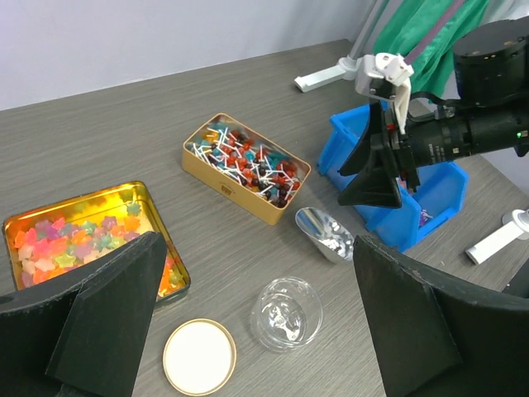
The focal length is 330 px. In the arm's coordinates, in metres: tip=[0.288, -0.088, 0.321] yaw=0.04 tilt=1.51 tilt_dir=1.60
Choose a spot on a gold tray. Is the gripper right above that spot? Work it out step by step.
Gold tray: pixel (91, 207)
Where the gripper would land: (208, 361)
Gap right in the picture ≈ -0.179 m
Gap up in the picture ≈ 0.182 m
Picture right, in the arm's axes = (cos(yaw), sin(yaw)) = (cos(0.04), sin(0.04)) = (0.999, 0.040)
Picture up, in the arm's axes = (-sin(yaw), cos(yaw)) = (-0.040, 0.999)
Move = gap right × picture right + gap up × picture up = -0.179 × (0.999, 0.040) + 0.182 × (-0.040, 0.999) = (-0.186, 0.175) m
Target = tip + move = (0.288, -0.088) + (-0.186, 0.175) = (0.102, 0.087) m
Length of the move = √((-0.186)² + 0.175²) = 0.255 m
Lined up (within 0.02 m)? 0.255 ≥ 0.02, so no
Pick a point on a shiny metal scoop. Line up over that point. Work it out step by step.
Shiny metal scoop: pixel (329, 236)
Where the gripper would land: (208, 361)
Gap right in the picture ≈ 0.159 m
Gap up in the picture ≈ 0.165 m
Picture right, in the arm's axes = (cos(yaw), sin(yaw)) = (cos(0.04), sin(0.04)) = (0.999, 0.040)
Picture up, in the arm's axes = (-sin(yaw), cos(yaw)) = (-0.040, 0.999)
Move = gap right × picture right + gap up × picture up = 0.159 × (0.999, 0.040) + 0.165 × (-0.040, 0.999) = (0.152, 0.171) m
Target = tip + move = (0.288, -0.088) + (0.152, 0.171) = (0.440, 0.083) m
Length of the move = √(0.152² + 0.171²) = 0.229 m
Lined up before moving (within 0.02 m)? 0.229 ≥ 0.02, so no
